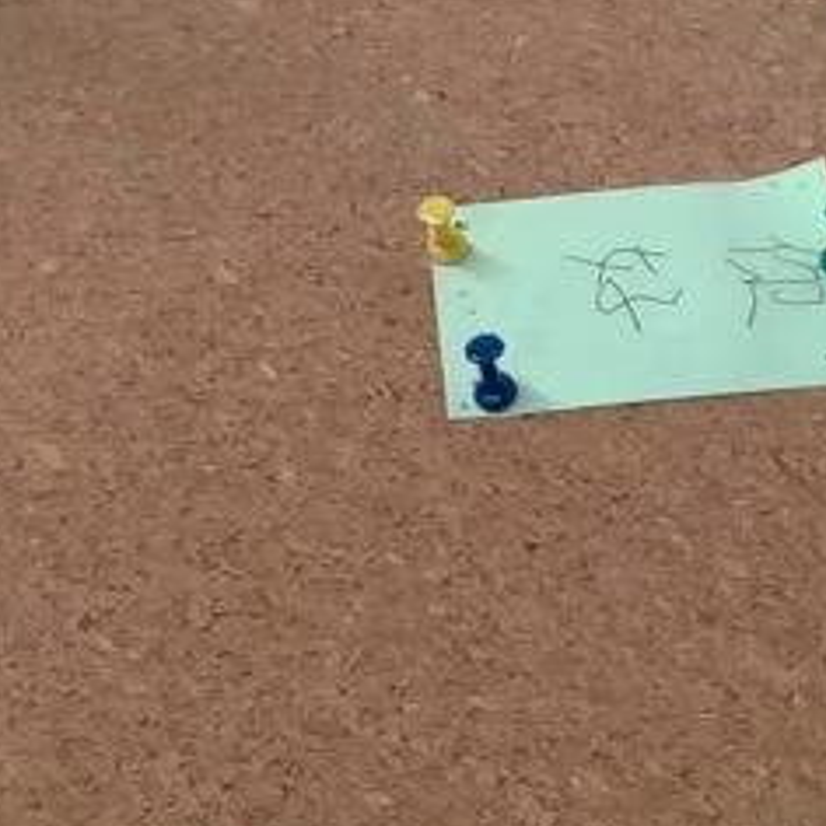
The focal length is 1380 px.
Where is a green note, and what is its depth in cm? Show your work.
Location: (670, 292)
Edge pixels: (440, 319), (822, 274)
Span in pixels = sqrt((822 - 440)^2 + (319 - 274)^2) = 385 px
Physical span ≈ 6.7 cm
Depth = focal length * physical span / span in pixels = 1380 * 6.7 / 385 = 24.0 cm
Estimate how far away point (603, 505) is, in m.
0.217
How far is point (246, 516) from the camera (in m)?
0.225
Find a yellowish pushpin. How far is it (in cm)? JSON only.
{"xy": [442, 239], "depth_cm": 25.2}
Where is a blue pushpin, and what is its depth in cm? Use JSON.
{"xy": [484, 351], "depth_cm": 23.2}
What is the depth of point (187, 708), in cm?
20.5
